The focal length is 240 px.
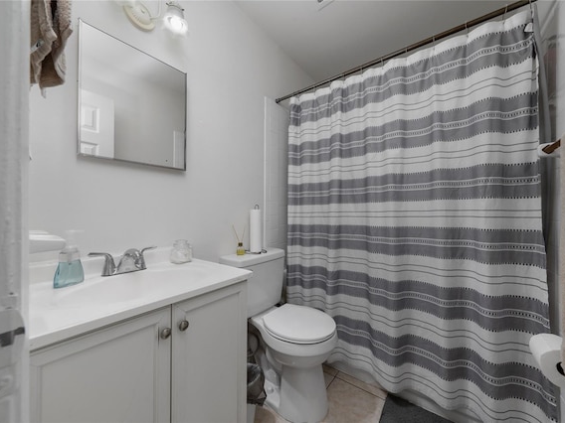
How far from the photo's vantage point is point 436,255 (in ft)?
3.84

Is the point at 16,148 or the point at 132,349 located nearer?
the point at 16,148

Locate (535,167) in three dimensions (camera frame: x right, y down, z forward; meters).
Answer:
(1.05, -0.18, 0.94)

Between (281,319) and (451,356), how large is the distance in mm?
855

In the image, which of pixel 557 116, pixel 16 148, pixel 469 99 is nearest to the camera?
pixel 16 148

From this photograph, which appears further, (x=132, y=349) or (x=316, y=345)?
(x=316, y=345)

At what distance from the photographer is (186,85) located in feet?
4.18

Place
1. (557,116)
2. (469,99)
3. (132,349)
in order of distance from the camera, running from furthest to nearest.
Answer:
1. (469,99)
2. (557,116)
3. (132,349)

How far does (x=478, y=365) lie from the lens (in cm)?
105

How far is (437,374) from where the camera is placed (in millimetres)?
1151

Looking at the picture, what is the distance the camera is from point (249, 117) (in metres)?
1.63

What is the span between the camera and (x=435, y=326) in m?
1.16

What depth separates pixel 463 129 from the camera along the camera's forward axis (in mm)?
1104

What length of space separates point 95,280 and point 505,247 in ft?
5.46

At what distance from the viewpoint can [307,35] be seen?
5.60 feet

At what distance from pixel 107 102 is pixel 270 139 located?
3.30ft

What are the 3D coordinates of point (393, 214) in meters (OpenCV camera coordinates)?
(0.63, 0.02, 1.31)

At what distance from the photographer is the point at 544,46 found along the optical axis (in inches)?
39.1

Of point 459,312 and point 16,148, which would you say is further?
point 459,312

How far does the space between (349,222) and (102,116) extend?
1346mm

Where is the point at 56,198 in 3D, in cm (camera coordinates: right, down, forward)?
(-82, -5, 90)

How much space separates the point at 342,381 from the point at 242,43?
89.5 inches

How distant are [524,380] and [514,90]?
123 centimetres
